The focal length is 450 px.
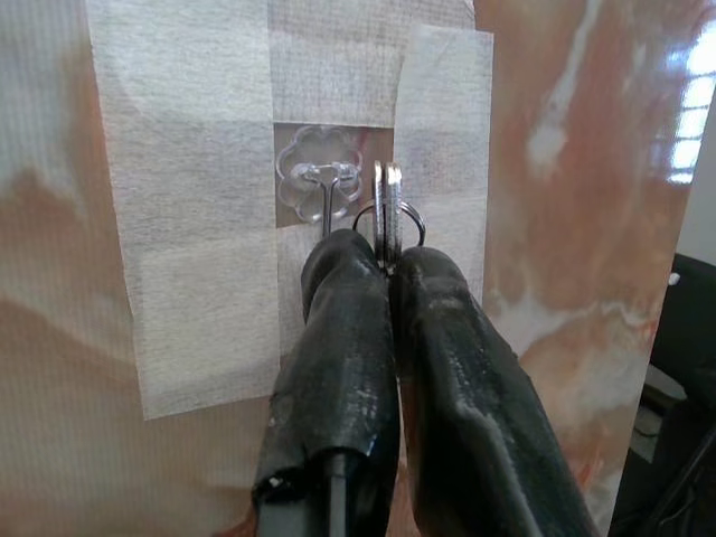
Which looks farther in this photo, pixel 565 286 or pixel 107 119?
pixel 565 286

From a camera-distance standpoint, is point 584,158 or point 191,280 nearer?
point 191,280

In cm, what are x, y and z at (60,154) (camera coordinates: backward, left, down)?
(-8.6, 5.6, -2.1)

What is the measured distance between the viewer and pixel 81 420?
10.0cm

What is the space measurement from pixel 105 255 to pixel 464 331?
75 mm

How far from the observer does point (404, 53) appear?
0.112 meters

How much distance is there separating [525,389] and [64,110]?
9.4cm

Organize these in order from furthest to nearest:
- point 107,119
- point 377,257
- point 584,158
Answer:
point 584,158 > point 377,257 > point 107,119

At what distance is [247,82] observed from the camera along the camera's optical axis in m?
0.097

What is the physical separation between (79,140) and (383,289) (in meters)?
0.066

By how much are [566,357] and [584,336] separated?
12mm

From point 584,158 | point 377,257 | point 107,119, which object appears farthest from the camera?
point 584,158

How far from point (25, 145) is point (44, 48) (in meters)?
0.018

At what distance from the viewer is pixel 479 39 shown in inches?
4.77

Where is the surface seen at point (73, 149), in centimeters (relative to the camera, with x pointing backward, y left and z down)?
(-8.7, 5.4, -2.2)

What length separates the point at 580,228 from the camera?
162 mm

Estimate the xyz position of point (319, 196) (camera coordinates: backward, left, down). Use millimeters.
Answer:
(-110, 8, -16)

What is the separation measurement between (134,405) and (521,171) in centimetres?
12.7

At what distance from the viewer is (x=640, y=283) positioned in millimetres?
191

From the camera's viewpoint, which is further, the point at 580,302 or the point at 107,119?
the point at 580,302

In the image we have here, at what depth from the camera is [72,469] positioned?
0.102 meters

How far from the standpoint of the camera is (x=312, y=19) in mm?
100

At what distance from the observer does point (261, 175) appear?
0.338 ft
